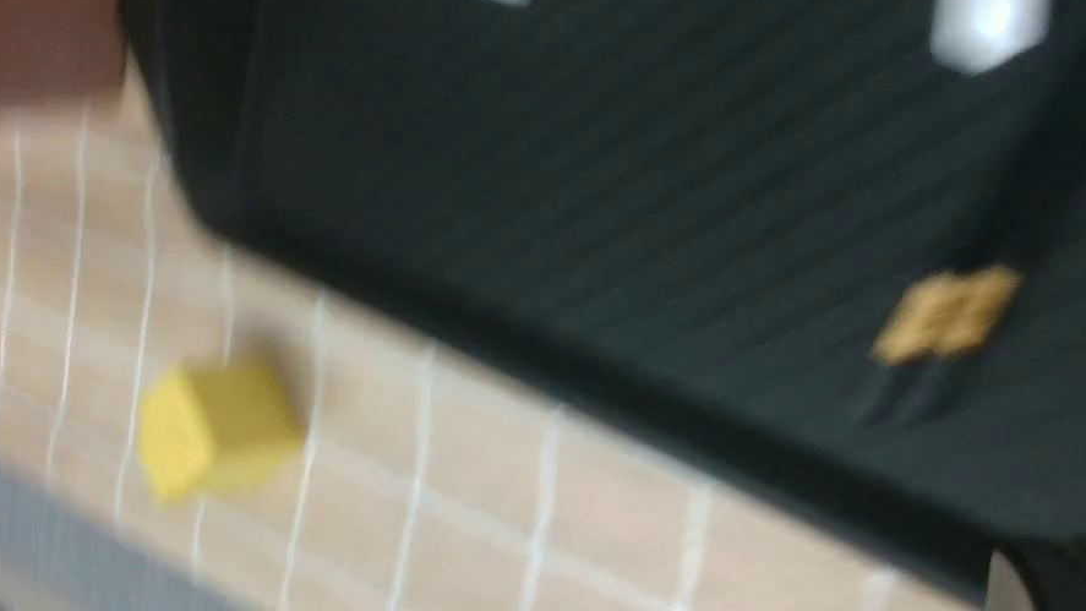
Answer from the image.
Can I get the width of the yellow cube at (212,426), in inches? approx. 2.1 inches
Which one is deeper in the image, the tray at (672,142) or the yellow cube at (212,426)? the yellow cube
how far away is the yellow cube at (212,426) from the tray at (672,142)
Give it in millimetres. approx. 190 millimetres
